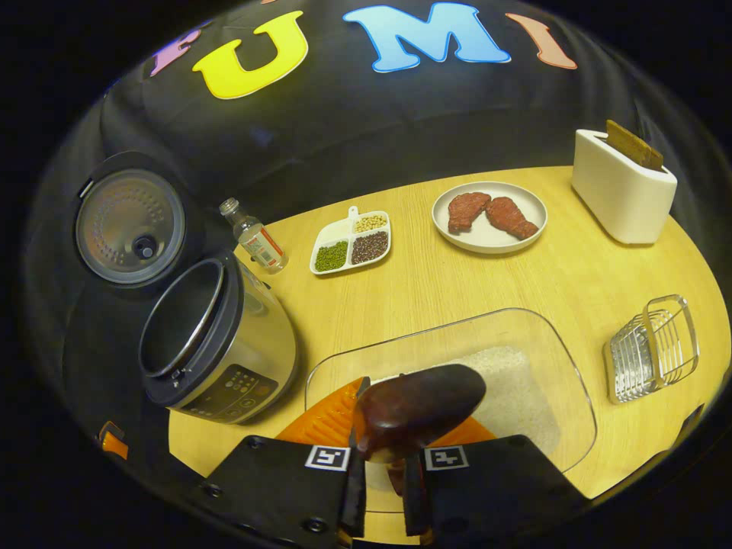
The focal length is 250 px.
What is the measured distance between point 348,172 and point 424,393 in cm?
61.3

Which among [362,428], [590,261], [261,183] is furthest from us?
[261,183]

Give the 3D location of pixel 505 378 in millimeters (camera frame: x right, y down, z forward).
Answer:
(138, 119, 195)

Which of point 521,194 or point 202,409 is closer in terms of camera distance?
point 202,409

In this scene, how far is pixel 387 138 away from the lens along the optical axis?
498mm

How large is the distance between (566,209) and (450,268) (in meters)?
0.28

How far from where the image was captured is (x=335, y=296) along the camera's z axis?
39.2cm

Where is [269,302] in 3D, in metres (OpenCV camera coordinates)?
(-0.122, 0.039, 0.290)

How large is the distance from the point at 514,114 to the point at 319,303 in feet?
2.23

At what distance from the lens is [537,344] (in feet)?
0.69

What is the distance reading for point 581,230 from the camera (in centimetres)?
28.7

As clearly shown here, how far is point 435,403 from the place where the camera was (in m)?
0.06

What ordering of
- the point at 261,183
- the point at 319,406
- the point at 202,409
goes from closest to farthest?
1. the point at 319,406
2. the point at 202,409
3. the point at 261,183

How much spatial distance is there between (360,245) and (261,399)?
1.066ft

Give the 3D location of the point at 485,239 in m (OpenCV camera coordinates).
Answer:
(0.190, -0.066, 0.353)

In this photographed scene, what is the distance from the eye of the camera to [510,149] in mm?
475

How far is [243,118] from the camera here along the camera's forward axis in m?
0.42

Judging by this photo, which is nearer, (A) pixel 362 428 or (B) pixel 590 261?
(A) pixel 362 428

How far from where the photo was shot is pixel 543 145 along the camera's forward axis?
1.448 ft

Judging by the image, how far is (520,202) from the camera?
37.0 cm

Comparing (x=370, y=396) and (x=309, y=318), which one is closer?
(x=370, y=396)

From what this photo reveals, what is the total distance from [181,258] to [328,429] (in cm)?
37.6

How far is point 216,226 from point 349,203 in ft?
1.50
